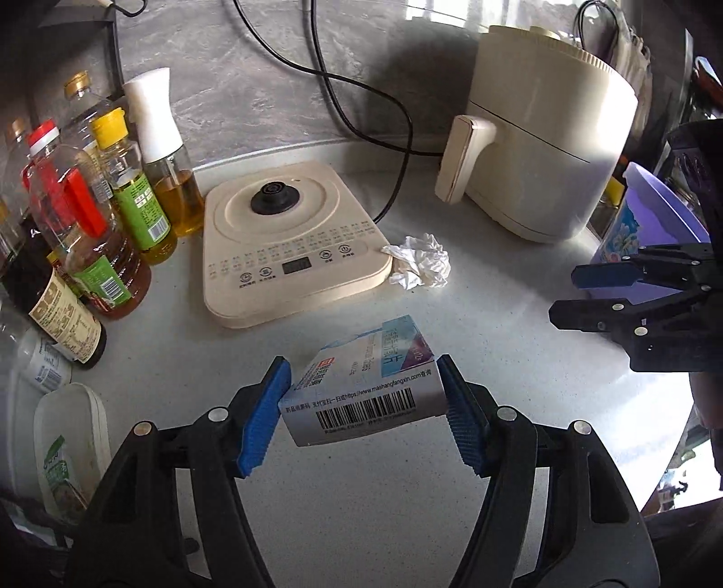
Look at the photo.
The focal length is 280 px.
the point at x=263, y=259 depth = 231 millimeters
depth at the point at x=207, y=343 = 206 millimeters
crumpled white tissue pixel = x=417, y=267
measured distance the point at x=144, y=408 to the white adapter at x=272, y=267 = white adapter not found
